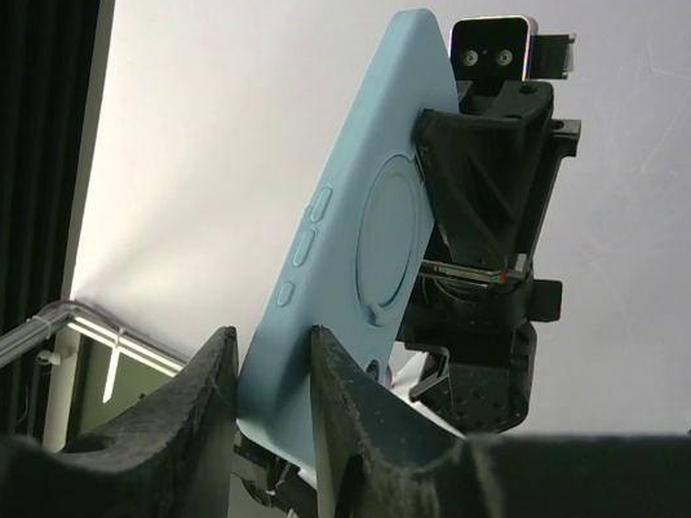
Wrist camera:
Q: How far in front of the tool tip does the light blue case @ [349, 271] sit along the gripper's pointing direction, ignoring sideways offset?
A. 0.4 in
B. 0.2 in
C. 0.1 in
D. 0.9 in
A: D
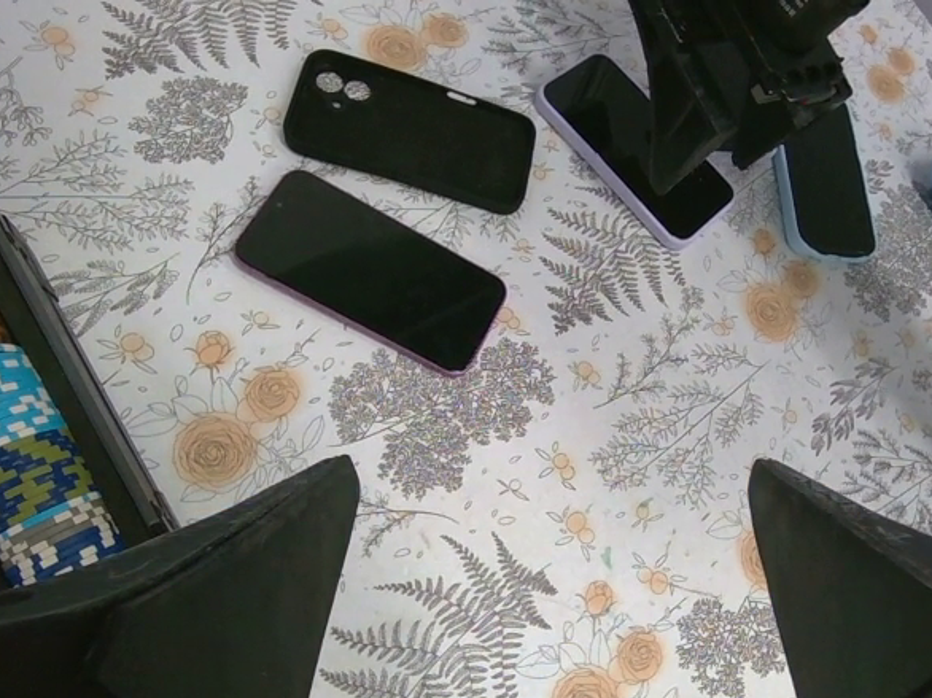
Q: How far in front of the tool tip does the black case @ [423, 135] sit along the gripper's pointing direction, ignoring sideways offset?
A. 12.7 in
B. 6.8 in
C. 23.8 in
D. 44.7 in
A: A
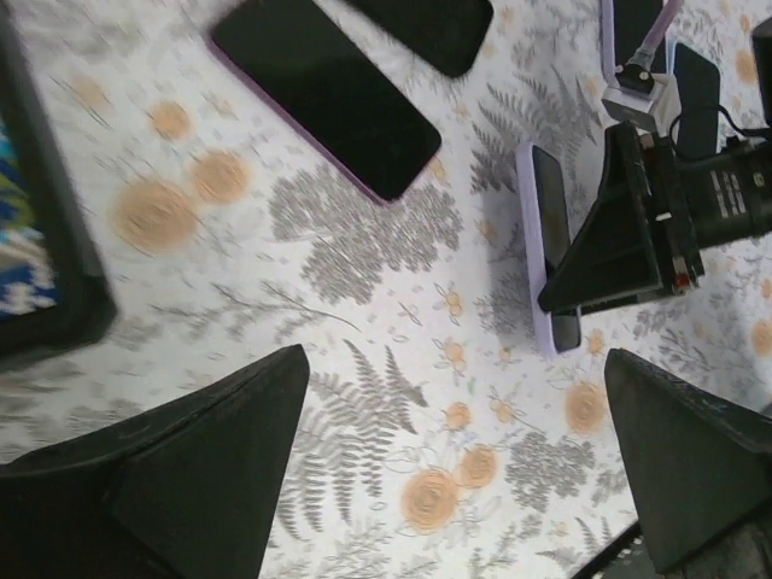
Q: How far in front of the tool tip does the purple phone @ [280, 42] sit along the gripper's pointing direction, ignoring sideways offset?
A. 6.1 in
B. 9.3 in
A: B
